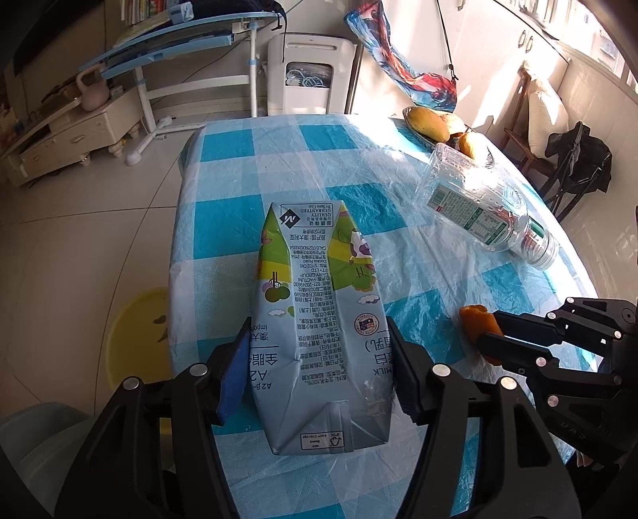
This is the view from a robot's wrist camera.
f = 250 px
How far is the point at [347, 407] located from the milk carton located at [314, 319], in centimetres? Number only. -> 4
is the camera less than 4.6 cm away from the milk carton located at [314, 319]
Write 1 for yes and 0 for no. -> 0
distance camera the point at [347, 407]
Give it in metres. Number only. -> 0.08
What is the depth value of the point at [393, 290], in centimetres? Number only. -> 16
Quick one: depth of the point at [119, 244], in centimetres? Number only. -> 63
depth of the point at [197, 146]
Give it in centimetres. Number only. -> 22
